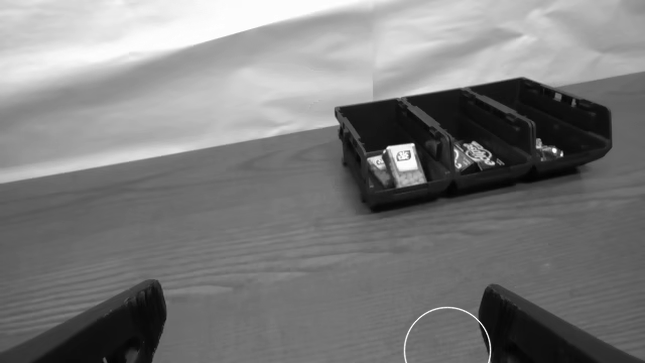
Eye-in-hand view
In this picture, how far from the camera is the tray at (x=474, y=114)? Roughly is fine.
18 in

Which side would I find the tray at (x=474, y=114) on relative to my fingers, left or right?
right

